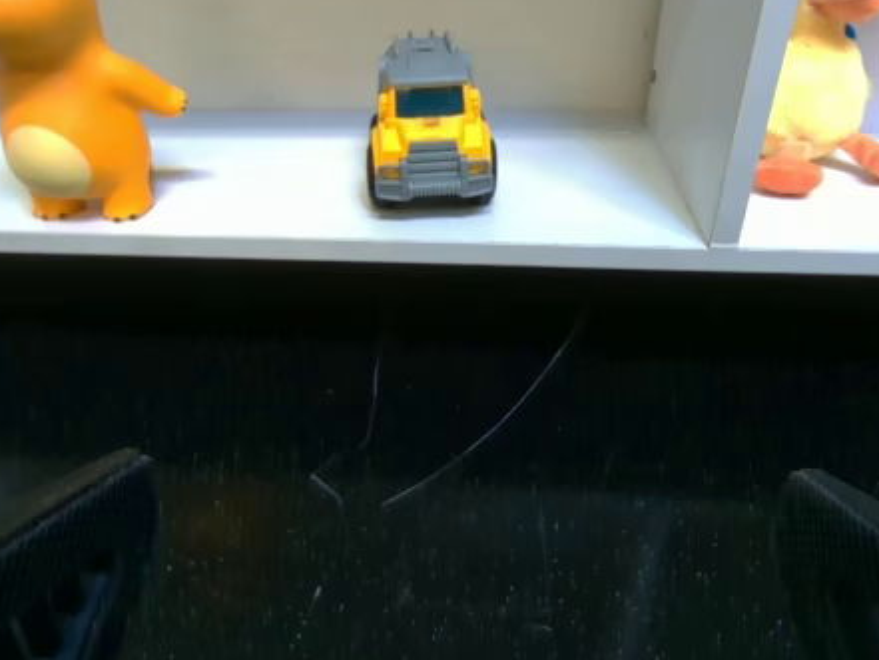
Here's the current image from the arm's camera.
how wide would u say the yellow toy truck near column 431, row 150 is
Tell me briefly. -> The yellow toy truck near column 431, row 150: about 5.6 cm.
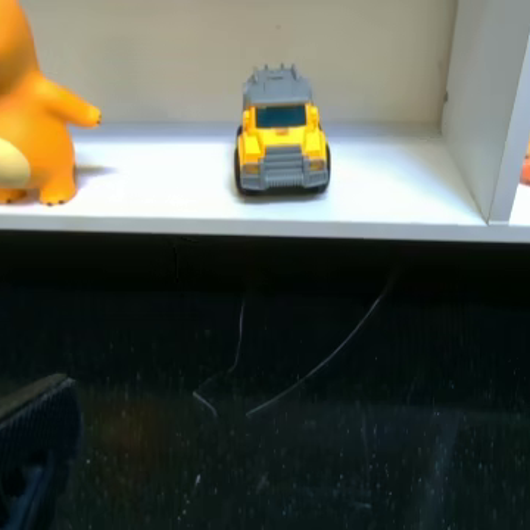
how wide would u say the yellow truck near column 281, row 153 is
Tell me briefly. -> The yellow truck near column 281, row 153: about 5.5 cm.
